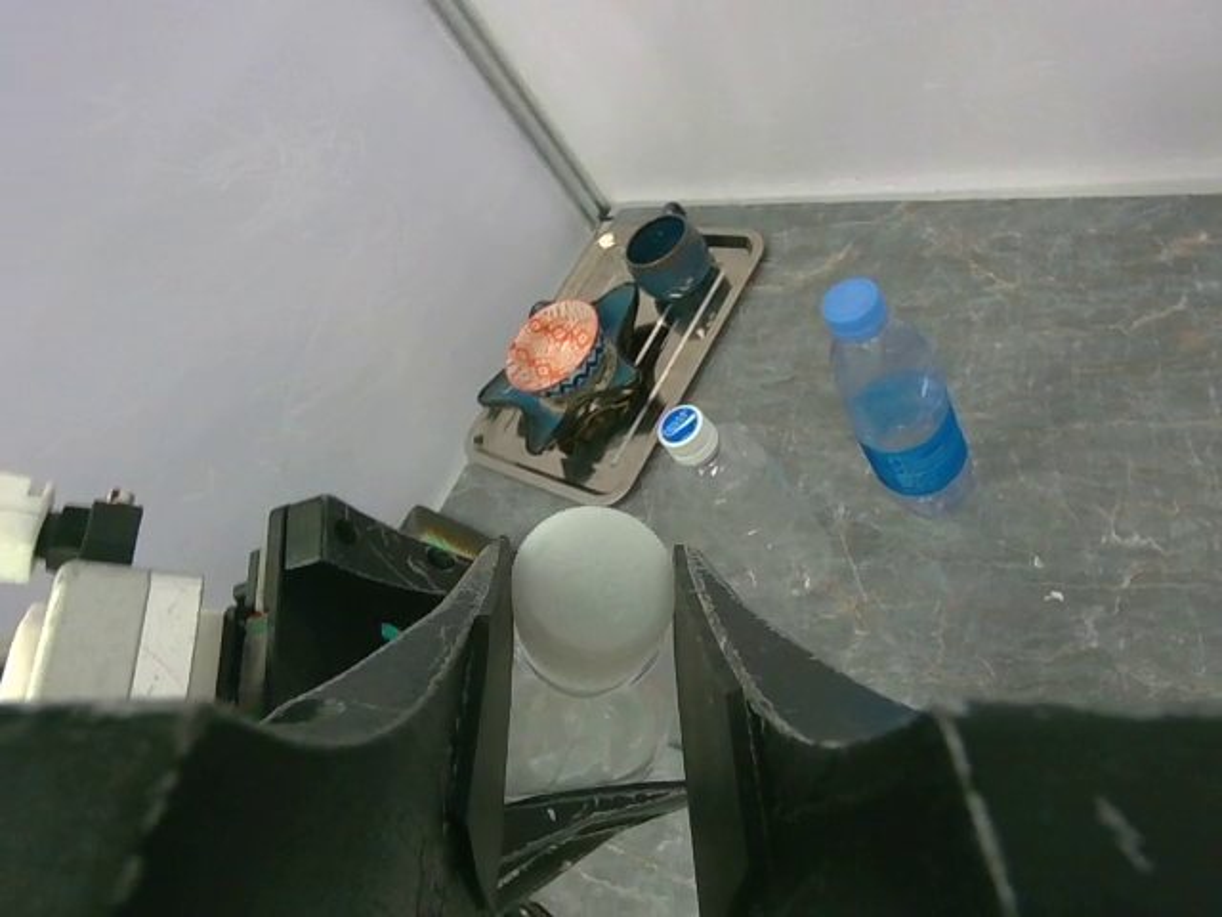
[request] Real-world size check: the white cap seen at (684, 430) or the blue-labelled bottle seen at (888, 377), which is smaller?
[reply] the white cap
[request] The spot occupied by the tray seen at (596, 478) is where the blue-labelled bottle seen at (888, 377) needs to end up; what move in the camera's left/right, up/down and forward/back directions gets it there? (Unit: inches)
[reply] 6.9 in left / 2.6 in down / 12.3 in forward
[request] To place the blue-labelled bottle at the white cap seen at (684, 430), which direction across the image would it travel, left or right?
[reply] left
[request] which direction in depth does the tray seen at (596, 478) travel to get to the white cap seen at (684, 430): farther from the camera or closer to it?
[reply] closer
